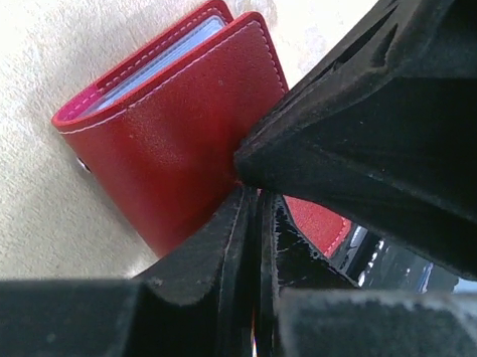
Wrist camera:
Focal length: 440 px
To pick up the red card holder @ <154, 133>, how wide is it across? 5 cm
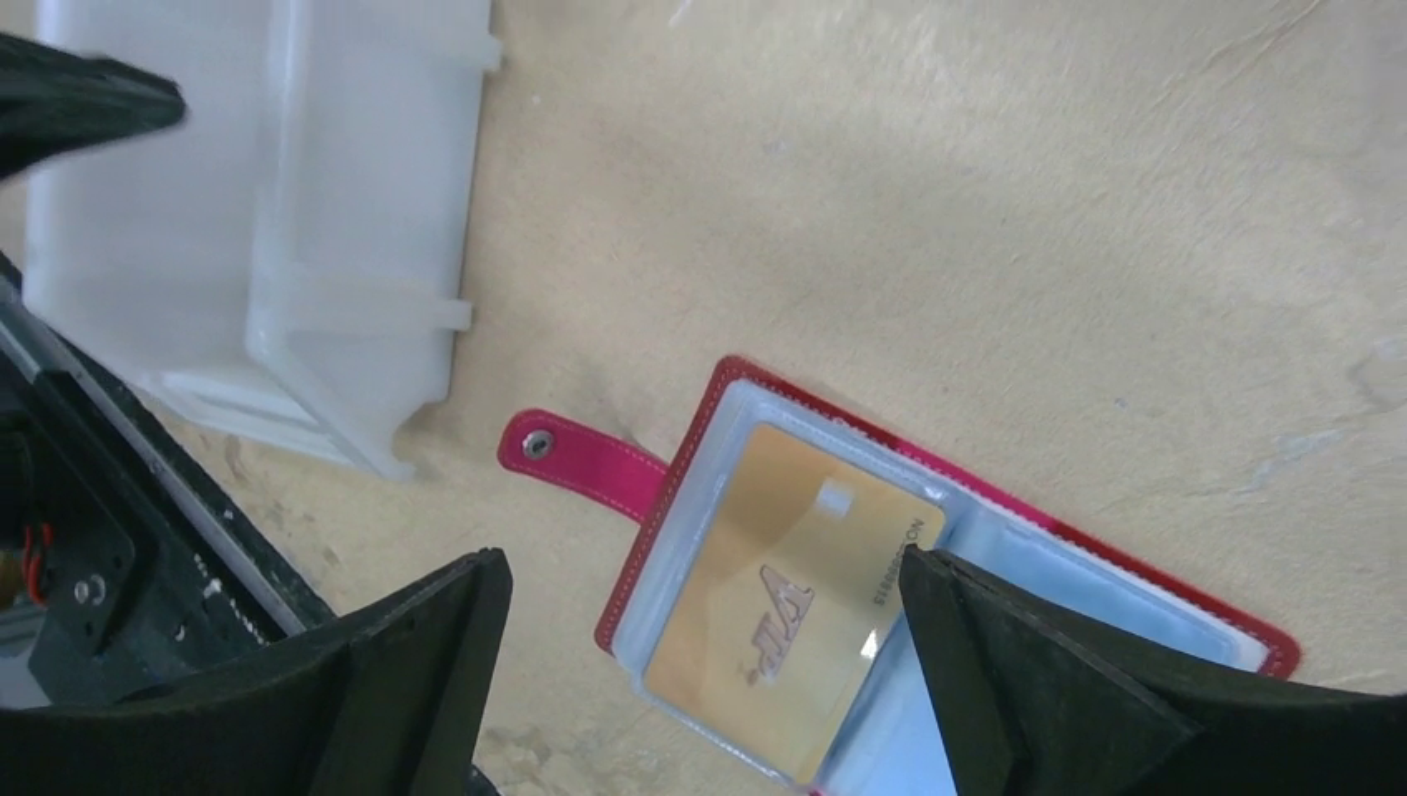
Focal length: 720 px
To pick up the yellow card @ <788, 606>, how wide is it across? 5 cm
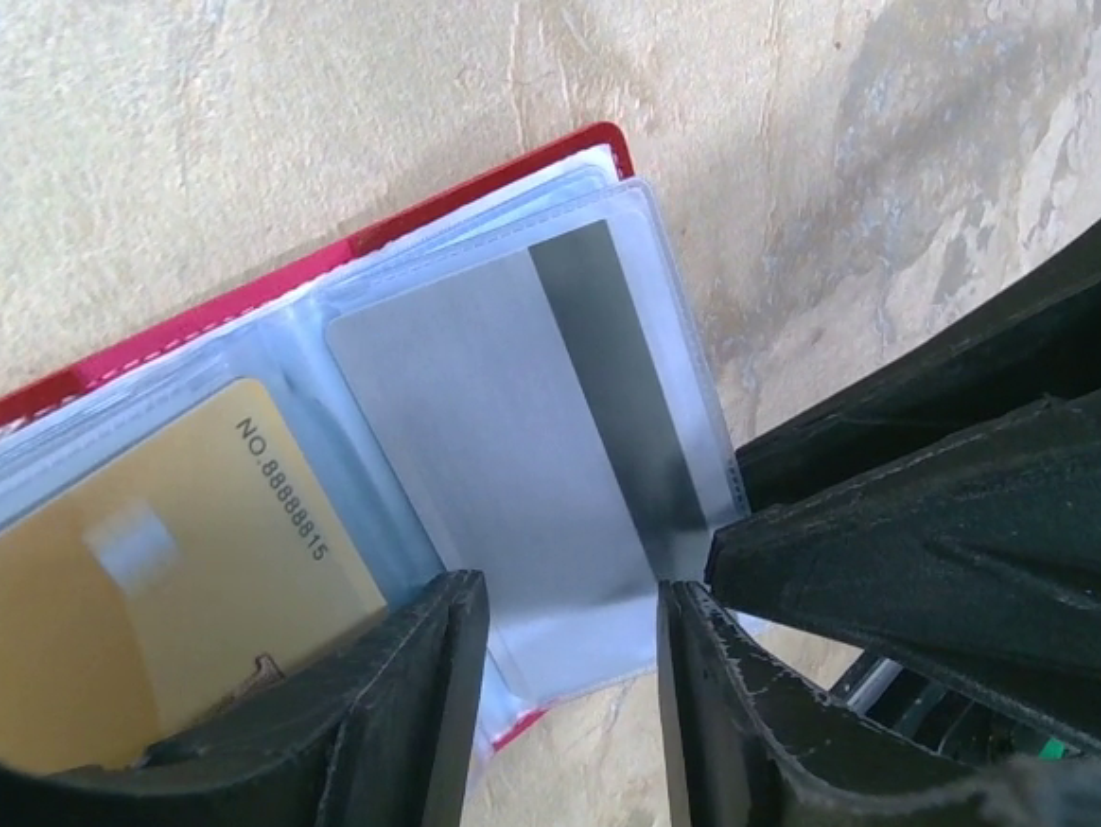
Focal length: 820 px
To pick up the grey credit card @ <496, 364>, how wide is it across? 5 cm
